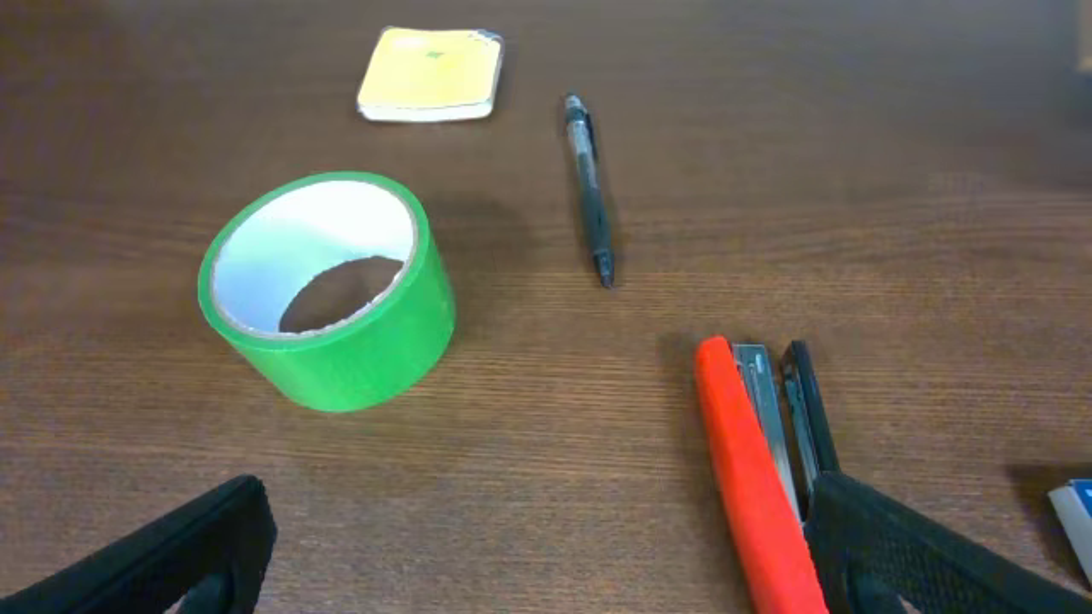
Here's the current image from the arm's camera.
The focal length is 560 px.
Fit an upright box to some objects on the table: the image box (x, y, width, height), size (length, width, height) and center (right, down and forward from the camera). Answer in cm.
- green tape roll: [198, 172, 258, 239], [8.7, 8.5, 5.2], [-8.5, -0.5, 22.9] cm

